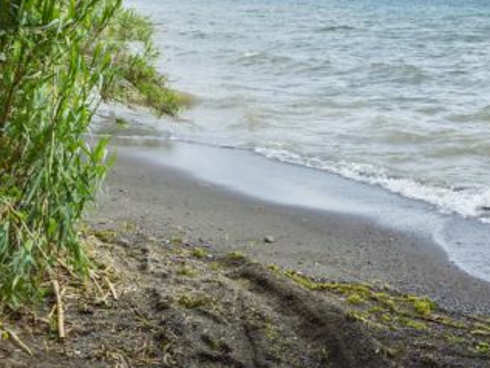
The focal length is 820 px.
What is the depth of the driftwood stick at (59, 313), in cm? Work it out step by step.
Edge pixels: (56, 280), (62, 340)
Real size ≈ 28.3 cm
Size in pixels = √((62 - 56)² + (340 - 280)²) = 60 px
Distance from the camera = focal length · real size / size in pixels = 820 · 28.3 / 60 = 386.8 cm
